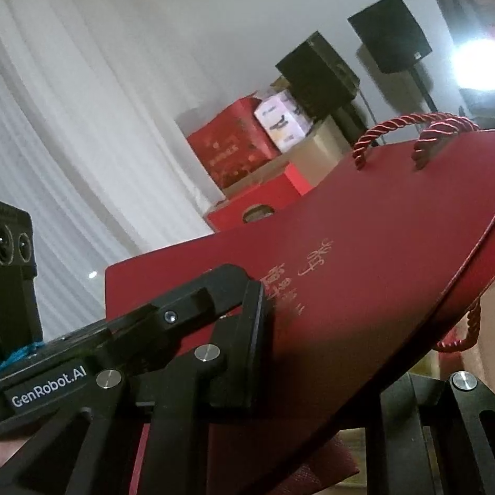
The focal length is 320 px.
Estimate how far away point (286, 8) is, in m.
1.09
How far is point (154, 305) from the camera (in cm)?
11.3
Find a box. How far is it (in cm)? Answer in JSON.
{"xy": [282, 119], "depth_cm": 96.9}
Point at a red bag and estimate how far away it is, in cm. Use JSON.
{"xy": [233, 144], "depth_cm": 98.6}
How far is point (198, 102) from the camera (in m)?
1.23
